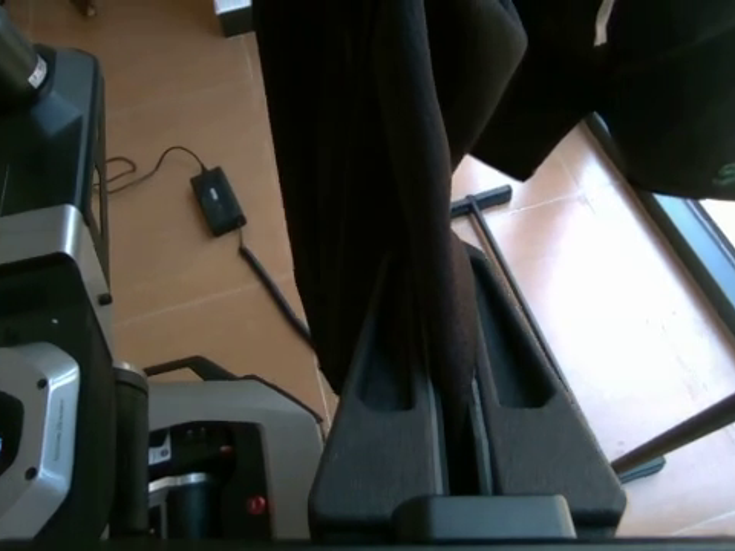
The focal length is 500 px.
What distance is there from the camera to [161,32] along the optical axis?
191.2cm

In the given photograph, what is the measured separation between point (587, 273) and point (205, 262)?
3.299 ft

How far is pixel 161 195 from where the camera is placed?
150.9 centimetres

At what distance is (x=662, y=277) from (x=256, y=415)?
996mm

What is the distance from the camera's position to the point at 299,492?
0.81 m

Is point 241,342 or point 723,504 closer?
point 723,504

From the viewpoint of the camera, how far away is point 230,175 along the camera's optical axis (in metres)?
1.52

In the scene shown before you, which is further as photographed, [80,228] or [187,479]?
[187,479]

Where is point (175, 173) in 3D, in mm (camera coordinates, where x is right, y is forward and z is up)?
(-586, 1545, 313)

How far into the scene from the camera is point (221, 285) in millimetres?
1329

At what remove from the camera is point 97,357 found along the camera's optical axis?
0.40m

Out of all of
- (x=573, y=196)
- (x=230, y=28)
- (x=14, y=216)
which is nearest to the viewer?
(x=14, y=216)

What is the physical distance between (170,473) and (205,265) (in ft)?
2.03

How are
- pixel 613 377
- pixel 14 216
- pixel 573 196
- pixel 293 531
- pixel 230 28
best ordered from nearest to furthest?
pixel 14 216 → pixel 293 531 → pixel 613 377 → pixel 573 196 → pixel 230 28

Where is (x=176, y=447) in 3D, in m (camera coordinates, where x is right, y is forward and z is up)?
(-0.341, 0.901, -0.310)

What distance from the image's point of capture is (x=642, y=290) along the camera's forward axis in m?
1.16

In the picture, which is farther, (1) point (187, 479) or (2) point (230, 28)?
(2) point (230, 28)

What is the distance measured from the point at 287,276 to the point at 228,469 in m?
0.56

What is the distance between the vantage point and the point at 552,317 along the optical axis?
3.780 ft

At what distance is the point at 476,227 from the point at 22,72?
1027mm

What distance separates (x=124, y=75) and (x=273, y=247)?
39.06 inches

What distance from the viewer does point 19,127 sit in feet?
1.52

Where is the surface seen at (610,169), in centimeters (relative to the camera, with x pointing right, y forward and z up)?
(69.2, 135.2, 30.3)
